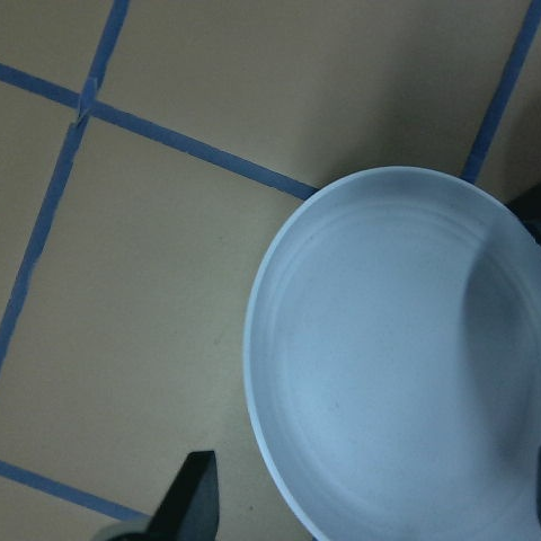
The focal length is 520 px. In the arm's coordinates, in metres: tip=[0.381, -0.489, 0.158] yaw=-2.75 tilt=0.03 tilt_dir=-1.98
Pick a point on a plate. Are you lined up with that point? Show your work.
Plate: at (416, 348)
Where the gripper would land: (349, 348)
Error right in the image ~ 0.040 m
Error up in the image ~ -0.001 m
Image right, in the arm's axes = (cos(yaw), sin(yaw)) = (cos(-2.75), sin(-2.75)) = (-0.924, -0.382)
Image up, in the arm's axes = (-sin(yaw), cos(yaw)) = (0.382, -0.924)
Move = error right * image right + error up * image up = 0.040 * (-0.924, -0.382) + (-0.001) * (0.382, -0.924) = (-0.037, -0.014) m
Target = tip + move = (0.381, -0.489) + (-0.037, -0.014) = (0.344, -0.503) m
Distance to move = sqrt((-0.037)**2 + (-0.014)**2) = 0.040 m
Lined up (within 0.02 m)? 0.040 >= 0.02, so no
